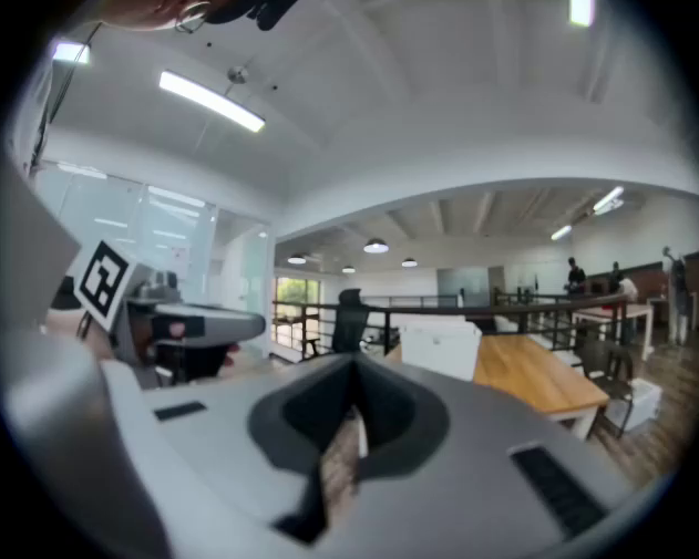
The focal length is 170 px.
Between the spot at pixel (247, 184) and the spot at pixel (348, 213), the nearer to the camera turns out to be the spot at pixel (348, 213).
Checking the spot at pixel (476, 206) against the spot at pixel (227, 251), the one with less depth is the spot at pixel (227, 251).
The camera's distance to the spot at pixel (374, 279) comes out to 7.8 meters.
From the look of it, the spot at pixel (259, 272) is 2.6 meters from the camera.
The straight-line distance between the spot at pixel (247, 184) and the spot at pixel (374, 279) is 6.5 meters.
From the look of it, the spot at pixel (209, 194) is 1.9 meters from the camera.
